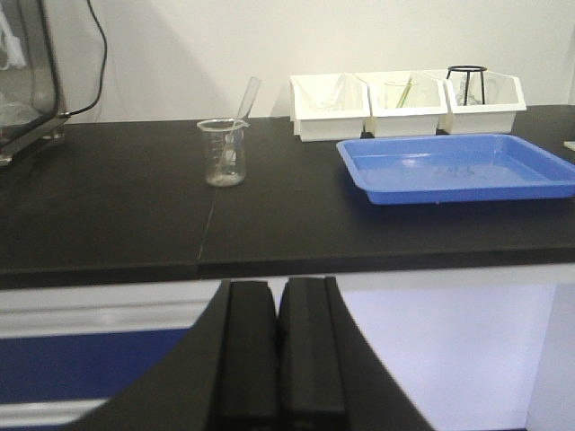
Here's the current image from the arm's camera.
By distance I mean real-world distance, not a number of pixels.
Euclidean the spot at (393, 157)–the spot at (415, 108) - 16 cm
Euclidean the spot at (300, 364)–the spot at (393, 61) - 117 cm
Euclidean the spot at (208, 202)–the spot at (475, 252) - 37 cm
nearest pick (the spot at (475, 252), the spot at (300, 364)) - the spot at (300, 364)
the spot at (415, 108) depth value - 91 cm
